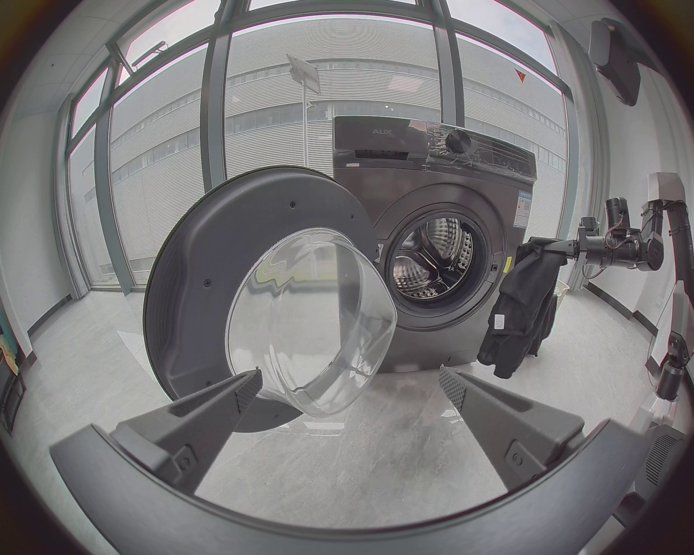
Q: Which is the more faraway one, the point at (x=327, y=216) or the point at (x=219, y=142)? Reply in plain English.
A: Probably the point at (x=219, y=142).
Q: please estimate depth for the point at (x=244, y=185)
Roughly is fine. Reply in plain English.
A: 16 centimetres, roughly.
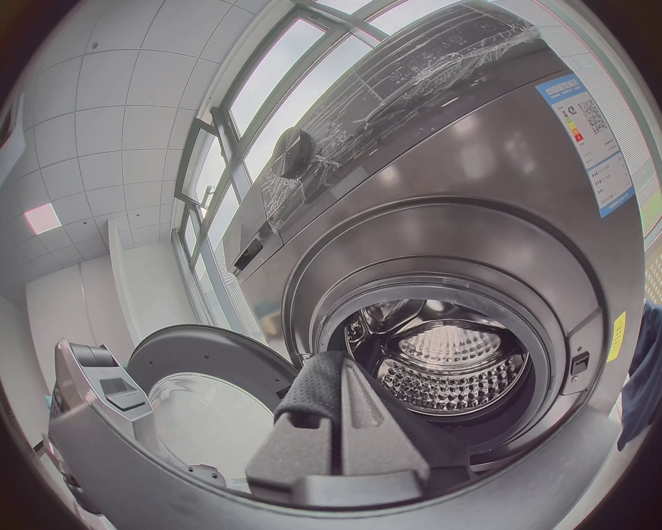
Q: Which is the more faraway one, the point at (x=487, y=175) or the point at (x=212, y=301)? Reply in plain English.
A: Probably the point at (x=212, y=301).
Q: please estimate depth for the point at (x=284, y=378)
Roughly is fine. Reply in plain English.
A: 27 centimetres, roughly.
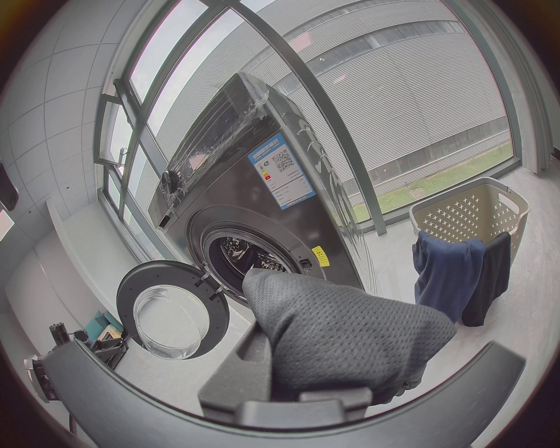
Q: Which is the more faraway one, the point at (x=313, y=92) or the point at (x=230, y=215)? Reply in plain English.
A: Probably the point at (x=313, y=92).
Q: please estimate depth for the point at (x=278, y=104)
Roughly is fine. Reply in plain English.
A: 23 centimetres, roughly.
